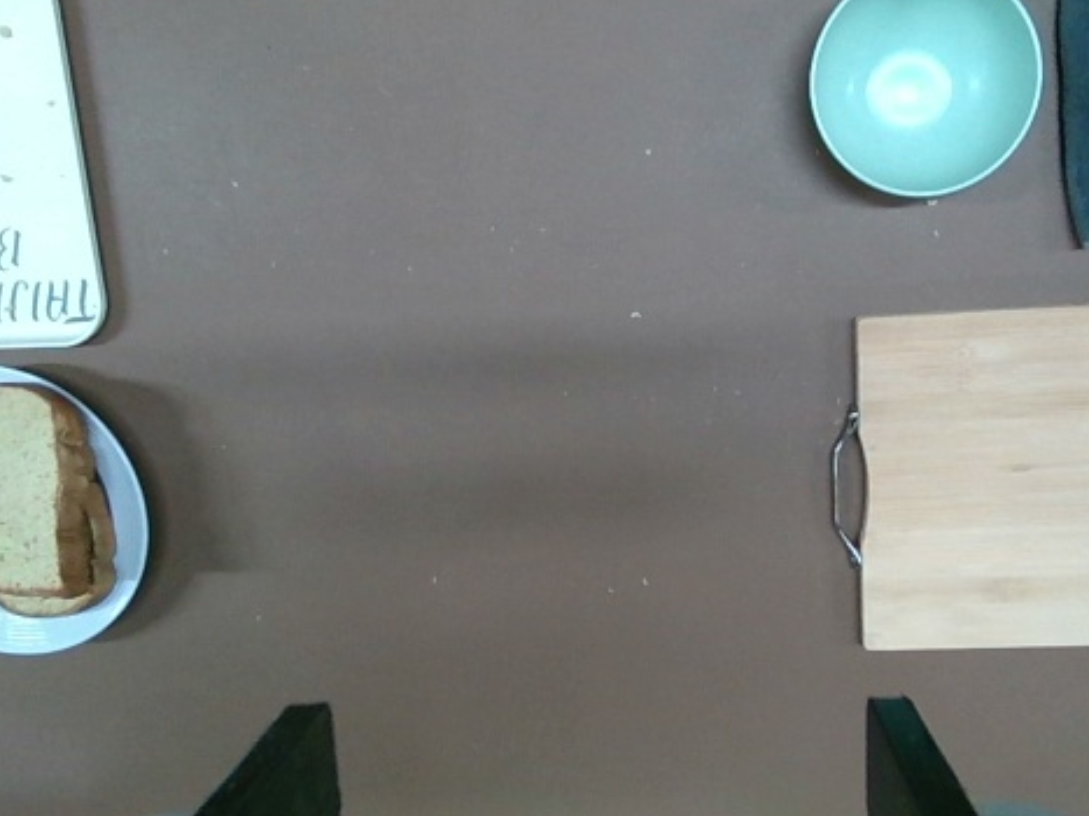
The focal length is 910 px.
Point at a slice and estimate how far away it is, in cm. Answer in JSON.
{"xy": [17, 453], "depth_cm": 59.6}
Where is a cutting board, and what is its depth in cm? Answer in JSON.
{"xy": [1048, 493], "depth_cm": 60.8}
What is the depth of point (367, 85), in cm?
59.6
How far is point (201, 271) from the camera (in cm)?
63.1
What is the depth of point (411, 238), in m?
0.614
